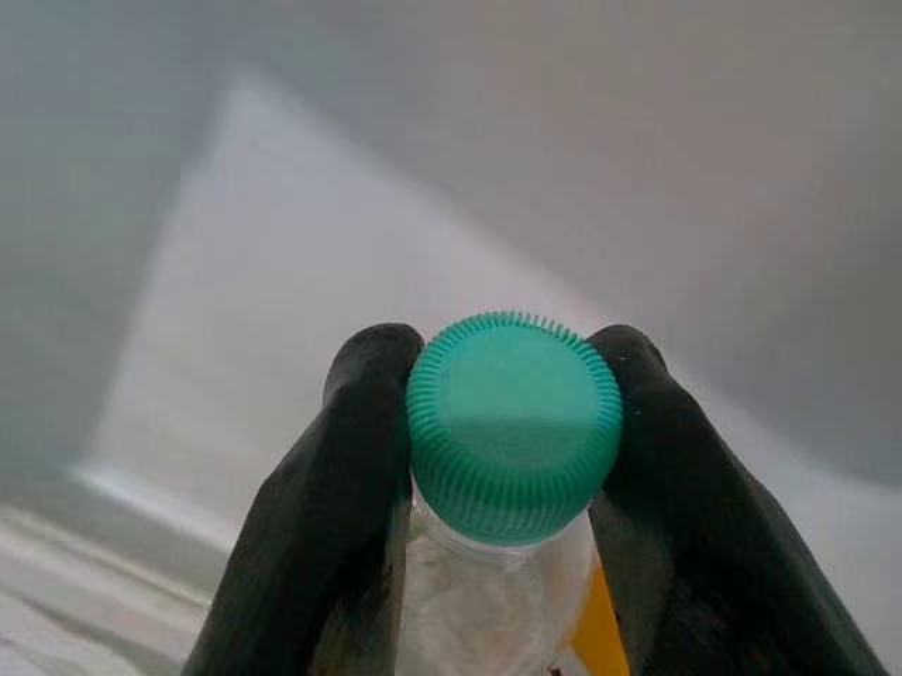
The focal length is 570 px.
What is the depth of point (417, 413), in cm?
7.6
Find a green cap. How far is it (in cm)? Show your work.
Location: (512, 397)
Edge pixels: (514, 313), (514, 545)
Apparent size = 545 − 313 = 232 px
Actual size ≈ 3.4 cm
Depth = focal length × actual size ÷ apparent size = 570 × 3.4 ÷ 232 = 8.4 cm
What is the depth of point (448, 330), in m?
0.087
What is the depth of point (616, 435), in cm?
7.6
